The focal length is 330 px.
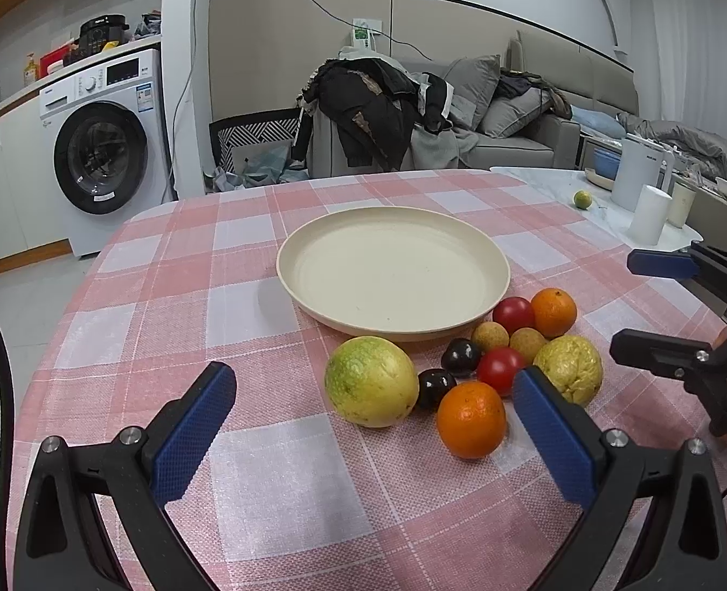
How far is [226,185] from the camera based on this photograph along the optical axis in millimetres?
1299

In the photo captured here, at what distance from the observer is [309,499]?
0.460ft

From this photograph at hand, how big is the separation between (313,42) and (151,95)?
0.951 m

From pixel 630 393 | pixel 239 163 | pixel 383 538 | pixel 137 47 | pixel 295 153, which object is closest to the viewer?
pixel 383 538

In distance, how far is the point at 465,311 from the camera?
251 mm

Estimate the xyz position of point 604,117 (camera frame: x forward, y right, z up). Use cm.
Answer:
(159.9, 168.1, 119.9)

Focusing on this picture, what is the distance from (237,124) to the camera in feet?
4.943

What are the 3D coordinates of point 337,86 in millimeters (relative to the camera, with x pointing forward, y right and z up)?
(981, -97, 720)

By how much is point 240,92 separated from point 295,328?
1.736 m

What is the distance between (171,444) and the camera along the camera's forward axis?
6.6 cm

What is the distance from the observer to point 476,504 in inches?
5.31

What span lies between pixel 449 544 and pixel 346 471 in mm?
65

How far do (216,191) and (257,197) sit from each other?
1004mm

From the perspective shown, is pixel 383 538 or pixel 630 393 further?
pixel 630 393

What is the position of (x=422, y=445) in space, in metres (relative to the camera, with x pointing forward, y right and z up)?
(0.166, 0.031, -0.082)

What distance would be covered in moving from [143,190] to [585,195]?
1.527 m

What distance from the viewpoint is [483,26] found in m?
1.499

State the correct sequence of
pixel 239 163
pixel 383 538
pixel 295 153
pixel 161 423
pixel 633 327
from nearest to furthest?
pixel 161 423
pixel 383 538
pixel 633 327
pixel 295 153
pixel 239 163

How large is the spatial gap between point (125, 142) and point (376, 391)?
4.691 feet

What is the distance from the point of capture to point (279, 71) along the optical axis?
1432 millimetres

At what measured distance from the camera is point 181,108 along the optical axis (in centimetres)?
99.4

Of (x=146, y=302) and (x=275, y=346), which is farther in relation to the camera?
(x=146, y=302)
